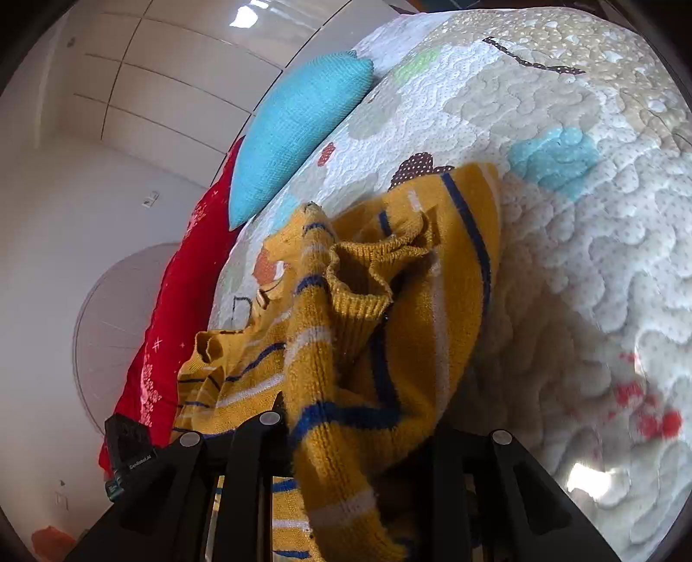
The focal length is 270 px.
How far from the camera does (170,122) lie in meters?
1.45

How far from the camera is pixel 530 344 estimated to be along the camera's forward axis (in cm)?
8.8

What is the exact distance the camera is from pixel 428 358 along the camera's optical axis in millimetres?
83

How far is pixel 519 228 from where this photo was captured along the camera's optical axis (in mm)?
106

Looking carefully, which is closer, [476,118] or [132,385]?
[476,118]

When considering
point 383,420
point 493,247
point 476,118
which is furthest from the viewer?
point 476,118

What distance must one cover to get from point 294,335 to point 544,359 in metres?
0.10

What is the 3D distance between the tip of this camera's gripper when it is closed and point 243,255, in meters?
0.46

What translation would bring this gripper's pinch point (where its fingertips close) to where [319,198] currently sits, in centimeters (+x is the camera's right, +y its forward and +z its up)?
(-2.9, 19.2, 16.4)

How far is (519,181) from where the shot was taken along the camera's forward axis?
11.0 cm

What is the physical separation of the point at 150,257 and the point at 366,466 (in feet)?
6.45

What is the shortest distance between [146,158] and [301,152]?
2328 millimetres

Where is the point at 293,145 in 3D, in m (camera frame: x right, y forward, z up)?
(-0.083, 0.397, 0.261)

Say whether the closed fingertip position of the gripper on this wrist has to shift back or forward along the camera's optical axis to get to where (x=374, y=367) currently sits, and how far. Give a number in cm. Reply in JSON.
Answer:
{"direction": "back", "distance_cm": 4.6}

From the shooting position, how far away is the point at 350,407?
70 millimetres

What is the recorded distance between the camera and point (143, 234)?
149.2 centimetres

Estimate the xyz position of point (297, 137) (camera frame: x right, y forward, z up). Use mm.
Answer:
(-74, 383, 269)

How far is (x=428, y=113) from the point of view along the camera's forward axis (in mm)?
188

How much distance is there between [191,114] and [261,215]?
185.2 centimetres

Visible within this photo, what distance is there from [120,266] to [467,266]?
6.304ft

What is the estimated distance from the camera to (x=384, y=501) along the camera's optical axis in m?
0.06

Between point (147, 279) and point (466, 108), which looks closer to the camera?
point (466, 108)

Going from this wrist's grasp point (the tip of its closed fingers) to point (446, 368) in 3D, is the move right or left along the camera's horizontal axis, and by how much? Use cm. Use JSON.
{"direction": "right", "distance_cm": 3.4}

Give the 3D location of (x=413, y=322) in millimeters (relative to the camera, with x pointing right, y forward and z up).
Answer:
(24, 87, -8)

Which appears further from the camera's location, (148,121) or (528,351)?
(148,121)

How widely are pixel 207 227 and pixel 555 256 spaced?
0.84m

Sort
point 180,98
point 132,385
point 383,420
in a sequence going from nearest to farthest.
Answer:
point 383,420
point 132,385
point 180,98
